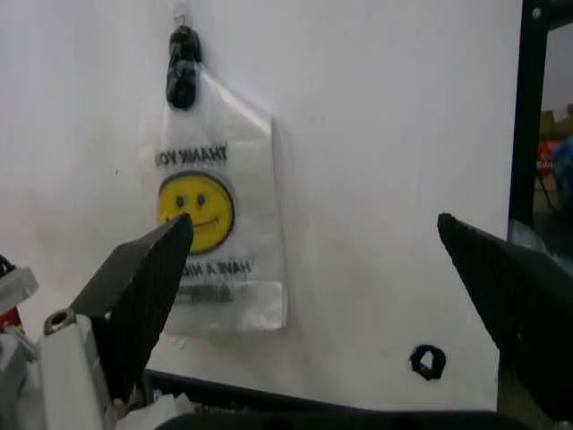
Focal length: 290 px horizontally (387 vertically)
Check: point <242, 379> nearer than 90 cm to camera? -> Yes.
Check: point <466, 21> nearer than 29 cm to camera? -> No.
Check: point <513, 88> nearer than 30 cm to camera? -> No.
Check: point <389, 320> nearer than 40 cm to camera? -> No.
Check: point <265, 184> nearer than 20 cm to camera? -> No.
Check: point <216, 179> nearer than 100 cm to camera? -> Yes.
